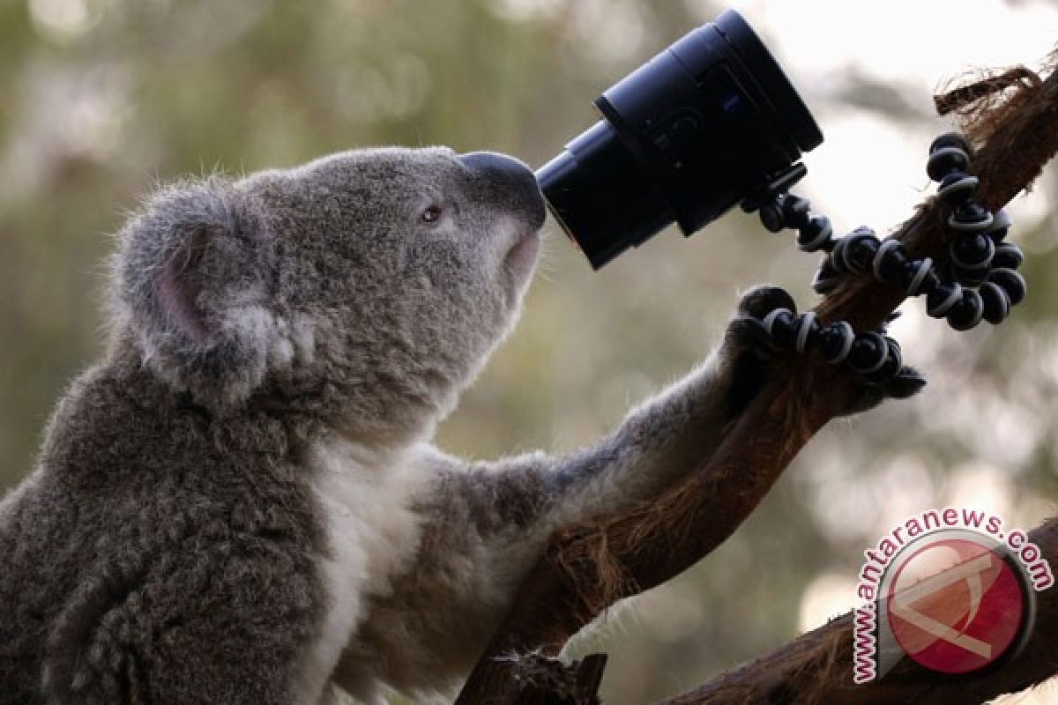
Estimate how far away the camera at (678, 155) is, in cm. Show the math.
Edge pixels: (562, 229), (788, 79)
True span ~ 9.5 cm
Span in the image = sqrt((788 - 562)**2 + (229 - 79)**2) = 271 px
Focal length ~ 7590 px
Distance = focal length * true span / span in the image = 7590 * 9.5 / 271 = 266.1 cm
